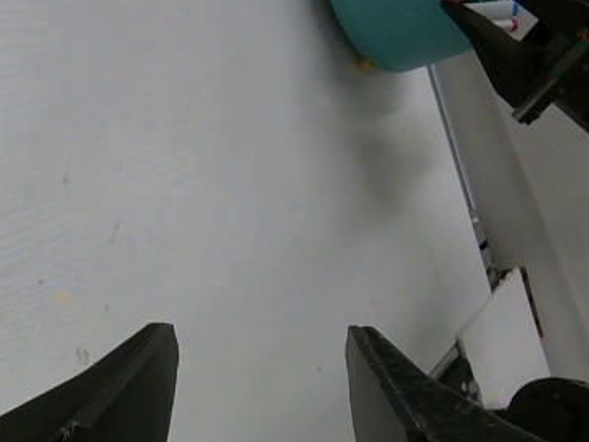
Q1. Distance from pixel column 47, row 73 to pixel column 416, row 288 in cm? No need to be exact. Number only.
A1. 35

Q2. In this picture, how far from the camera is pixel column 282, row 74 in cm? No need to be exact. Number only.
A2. 45

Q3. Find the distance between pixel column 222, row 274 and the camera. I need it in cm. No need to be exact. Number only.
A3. 36

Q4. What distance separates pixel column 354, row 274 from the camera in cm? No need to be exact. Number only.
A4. 47

